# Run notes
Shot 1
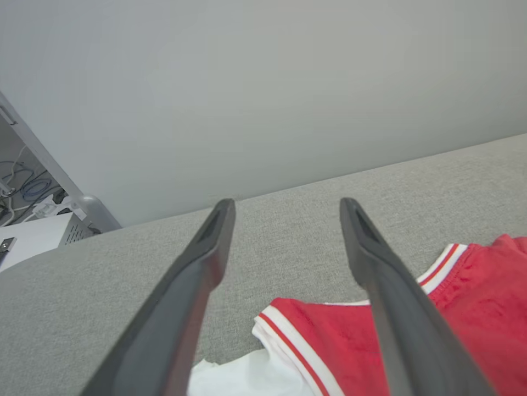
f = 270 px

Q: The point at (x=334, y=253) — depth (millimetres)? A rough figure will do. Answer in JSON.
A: {"result_mm": 256}
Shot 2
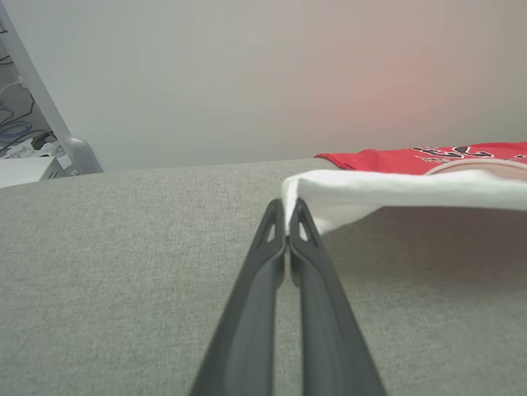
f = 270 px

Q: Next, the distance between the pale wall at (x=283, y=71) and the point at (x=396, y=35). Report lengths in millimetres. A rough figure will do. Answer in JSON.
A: {"result_mm": 172}
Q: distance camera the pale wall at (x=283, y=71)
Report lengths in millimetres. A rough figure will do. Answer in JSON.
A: {"result_mm": 408}
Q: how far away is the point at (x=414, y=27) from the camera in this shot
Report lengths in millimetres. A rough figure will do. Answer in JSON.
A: {"result_mm": 364}
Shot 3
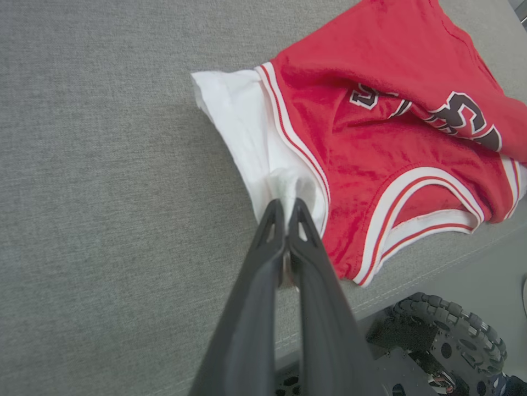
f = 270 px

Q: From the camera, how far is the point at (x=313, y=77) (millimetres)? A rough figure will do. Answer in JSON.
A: {"result_mm": 191}
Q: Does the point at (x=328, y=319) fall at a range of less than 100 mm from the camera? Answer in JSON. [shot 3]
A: {"result": true}
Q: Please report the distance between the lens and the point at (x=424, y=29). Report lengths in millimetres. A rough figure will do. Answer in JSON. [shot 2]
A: {"result_mm": 365}
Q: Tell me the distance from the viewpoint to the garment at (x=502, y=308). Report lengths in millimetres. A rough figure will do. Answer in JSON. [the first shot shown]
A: {"result_mm": 186}
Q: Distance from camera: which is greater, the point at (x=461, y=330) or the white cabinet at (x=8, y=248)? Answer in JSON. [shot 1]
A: {"result": "white cabinet at (x=8, y=248)"}
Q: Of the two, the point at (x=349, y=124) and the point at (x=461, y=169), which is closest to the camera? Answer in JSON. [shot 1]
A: {"result": "point at (x=461, y=169)"}
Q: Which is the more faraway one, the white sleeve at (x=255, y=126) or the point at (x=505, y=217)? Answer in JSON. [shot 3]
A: {"result": "point at (x=505, y=217)"}
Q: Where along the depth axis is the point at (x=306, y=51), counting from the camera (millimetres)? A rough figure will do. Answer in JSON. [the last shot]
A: {"result_mm": 204}
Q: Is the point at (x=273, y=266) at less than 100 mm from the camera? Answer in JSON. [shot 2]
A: {"result": true}
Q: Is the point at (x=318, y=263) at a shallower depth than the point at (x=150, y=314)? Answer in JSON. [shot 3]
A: {"result": true}
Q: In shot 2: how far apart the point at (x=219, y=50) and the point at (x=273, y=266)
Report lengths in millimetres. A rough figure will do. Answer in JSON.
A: {"result_mm": 394}
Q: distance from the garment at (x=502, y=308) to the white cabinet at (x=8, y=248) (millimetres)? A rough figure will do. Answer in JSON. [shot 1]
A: {"result_mm": 862}
